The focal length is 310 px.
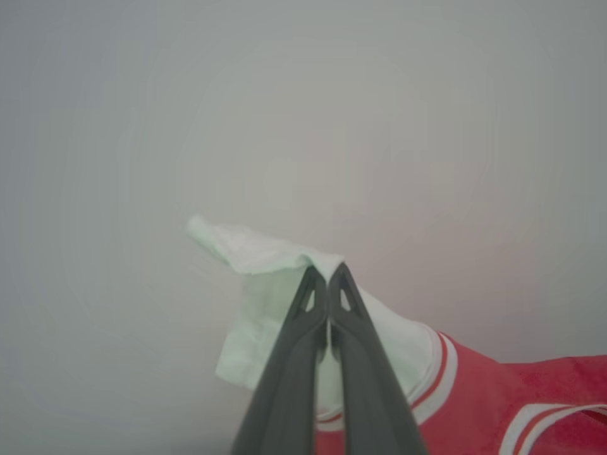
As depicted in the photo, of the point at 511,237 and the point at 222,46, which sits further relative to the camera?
the point at 511,237

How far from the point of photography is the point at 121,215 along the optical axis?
0.314 m

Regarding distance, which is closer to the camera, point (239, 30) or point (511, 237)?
point (239, 30)

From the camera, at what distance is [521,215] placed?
1.188ft

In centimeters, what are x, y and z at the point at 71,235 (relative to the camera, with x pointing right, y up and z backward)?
(-22.4, -0.7, -31.1)

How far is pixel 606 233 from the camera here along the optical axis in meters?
0.361

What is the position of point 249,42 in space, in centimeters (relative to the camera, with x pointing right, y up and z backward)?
(-5.4, 18.5, -30.5)

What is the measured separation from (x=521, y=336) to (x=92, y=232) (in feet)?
1.647

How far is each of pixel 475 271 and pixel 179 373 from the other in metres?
0.363

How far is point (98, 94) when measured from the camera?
0.295 metres

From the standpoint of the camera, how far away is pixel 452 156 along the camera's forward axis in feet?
1.147

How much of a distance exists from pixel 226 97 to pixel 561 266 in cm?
44.8

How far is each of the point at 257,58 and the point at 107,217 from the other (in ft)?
0.705

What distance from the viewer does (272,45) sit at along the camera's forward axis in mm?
307

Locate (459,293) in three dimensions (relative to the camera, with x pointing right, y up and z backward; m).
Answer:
(0.197, -0.083, -0.373)

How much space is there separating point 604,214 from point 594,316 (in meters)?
0.134

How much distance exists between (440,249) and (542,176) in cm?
16.2

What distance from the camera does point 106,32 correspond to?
0.940ft

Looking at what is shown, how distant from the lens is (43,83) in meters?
0.287
